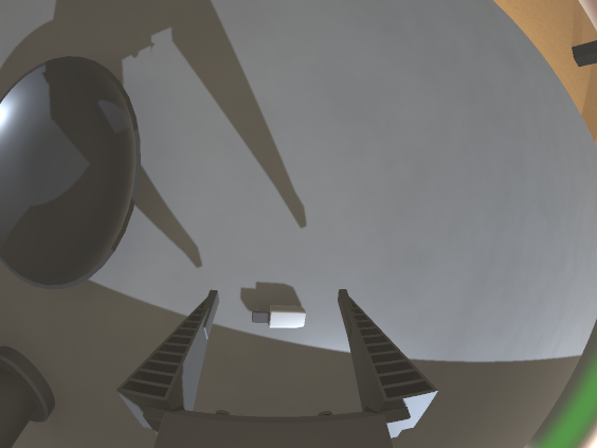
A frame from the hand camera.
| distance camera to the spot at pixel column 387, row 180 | 20 cm |
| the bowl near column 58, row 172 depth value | 14 cm |
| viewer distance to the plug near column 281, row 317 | 18 cm |
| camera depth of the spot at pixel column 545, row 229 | 27 cm |
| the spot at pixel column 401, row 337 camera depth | 22 cm |
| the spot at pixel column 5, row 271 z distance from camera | 13 cm |
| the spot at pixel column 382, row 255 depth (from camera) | 21 cm |
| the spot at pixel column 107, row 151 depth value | 15 cm |
